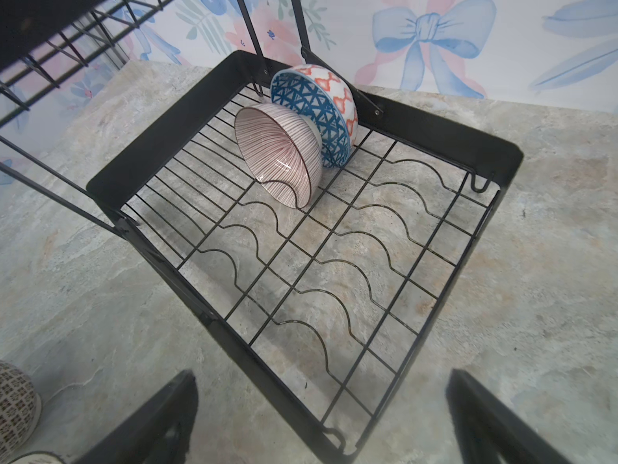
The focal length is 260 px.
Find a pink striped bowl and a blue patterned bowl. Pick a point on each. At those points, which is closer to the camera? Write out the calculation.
Pink striped bowl: pixel (276, 157), depth ≈ 33.1 cm
Blue patterned bowl: pixel (312, 107), depth ≈ 26.6 cm
Compare the depths: 26.6 < 33.1
Closer: blue patterned bowl
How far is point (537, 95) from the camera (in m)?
0.334
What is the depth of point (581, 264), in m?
0.250
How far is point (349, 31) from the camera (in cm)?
37.0
